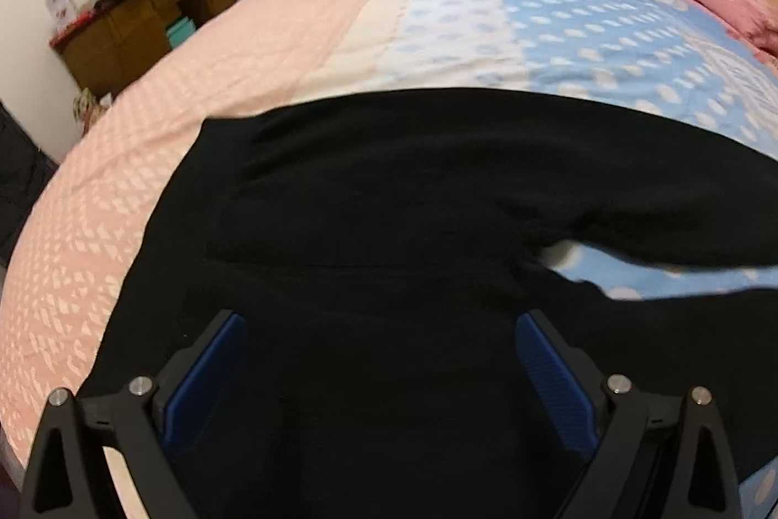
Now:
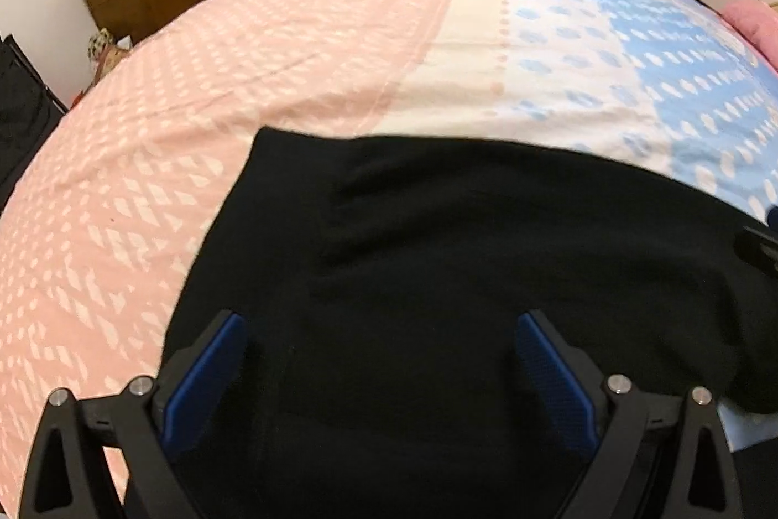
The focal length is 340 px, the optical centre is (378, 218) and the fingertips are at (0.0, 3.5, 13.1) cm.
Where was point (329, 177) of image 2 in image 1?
[242, 136]
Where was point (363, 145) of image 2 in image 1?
[264, 117]
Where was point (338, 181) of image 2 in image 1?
[247, 137]
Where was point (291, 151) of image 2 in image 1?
[219, 129]
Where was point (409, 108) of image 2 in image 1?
[306, 94]
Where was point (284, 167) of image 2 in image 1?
[214, 140]
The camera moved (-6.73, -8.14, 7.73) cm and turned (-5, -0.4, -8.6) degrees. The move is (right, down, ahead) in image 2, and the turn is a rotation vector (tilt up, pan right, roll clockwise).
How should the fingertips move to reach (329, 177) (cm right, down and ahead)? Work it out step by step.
Match in image 1: (242, 136)
Lens distortion: too large to triangulate
Estimated depth ~ 15.8 cm
Right of the camera = (x - centre x) * depth / focal length = (329 - 378) * 15.8 / 340 = -2.3 cm
Down from the camera = (y - centre y) * depth / focal length = (177 - 218) * 15.8 / 340 = -1.9 cm
From the fingertips = (right, down, depth) - fingertips = (-2.3, -1.9, 15.8) - (0.0, 3.5, 13.1) = (-2.3, -5.4, 2.7) cm
If I closed now, would that point be between the fingertips? no
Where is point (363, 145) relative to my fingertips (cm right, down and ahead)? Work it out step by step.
Match in image 1: (264, 117)
Lens distortion: too large to triangulate
Estimated depth ~ 17.0 cm
Right of the camera = (x - centre x) * depth / focal length = (363 - 378) * 17.0 / 340 = -0.8 cm
Down from the camera = (y - centre y) * depth / focal length = (145 - 218) * 17.0 / 340 = -3.6 cm
From the fingertips = (right, down, depth) - fingertips = (-0.8, -3.6, 17.0) - (0.0, 3.5, 13.1) = (-0.8, -7.1, 3.9) cm
If I closed now, would that point be between the fingertips? no
